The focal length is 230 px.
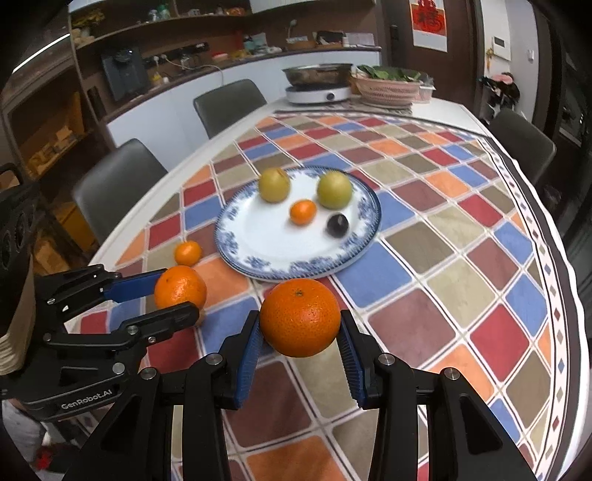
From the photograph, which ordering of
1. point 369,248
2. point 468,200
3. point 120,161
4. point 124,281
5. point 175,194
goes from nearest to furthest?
point 124,281 < point 369,248 < point 468,200 < point 175,194 < point 120,161

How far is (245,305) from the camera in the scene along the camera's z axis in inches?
8.96

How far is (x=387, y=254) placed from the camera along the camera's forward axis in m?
0.241

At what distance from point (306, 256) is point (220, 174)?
0.957 feet

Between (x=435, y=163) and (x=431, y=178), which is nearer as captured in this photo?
(x=431, y=178)

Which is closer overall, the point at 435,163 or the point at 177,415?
the point at 177,415

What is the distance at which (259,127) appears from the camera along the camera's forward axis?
0.582 meters

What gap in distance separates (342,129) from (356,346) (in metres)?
0.541

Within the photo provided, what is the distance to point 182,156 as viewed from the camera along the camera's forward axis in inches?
40.01

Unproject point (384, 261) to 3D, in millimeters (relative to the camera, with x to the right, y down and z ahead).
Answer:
(93, 7, 237)

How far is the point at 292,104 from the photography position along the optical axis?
0.729 metres

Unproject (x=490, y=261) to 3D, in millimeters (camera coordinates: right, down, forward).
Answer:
(237, 7, 209)

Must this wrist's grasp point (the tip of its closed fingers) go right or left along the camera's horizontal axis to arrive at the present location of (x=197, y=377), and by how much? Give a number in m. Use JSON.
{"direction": "left", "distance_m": 0.037}

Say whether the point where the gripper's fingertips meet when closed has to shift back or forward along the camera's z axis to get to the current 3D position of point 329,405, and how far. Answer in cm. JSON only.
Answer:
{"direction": "forward", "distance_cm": 2.6}

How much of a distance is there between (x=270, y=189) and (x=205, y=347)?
21.4 centimetres

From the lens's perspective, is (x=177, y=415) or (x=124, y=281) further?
(x=177, y=415)

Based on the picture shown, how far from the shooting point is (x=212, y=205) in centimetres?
35.4

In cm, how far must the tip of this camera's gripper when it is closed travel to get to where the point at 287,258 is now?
12.8

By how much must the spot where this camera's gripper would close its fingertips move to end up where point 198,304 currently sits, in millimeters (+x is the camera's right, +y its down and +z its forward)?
(-69, -3, 13)

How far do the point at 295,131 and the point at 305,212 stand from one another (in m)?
0.365

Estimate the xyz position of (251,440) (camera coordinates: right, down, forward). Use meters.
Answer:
(-0.040, 0.154, 0.140)

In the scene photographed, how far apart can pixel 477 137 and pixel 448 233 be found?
0.490 metres

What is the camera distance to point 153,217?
1.215 ft

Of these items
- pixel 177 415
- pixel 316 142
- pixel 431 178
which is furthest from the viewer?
pixel 316 142

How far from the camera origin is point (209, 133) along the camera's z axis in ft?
2.469

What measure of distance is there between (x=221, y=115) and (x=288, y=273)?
2.833ft

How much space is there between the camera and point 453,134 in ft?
1.467
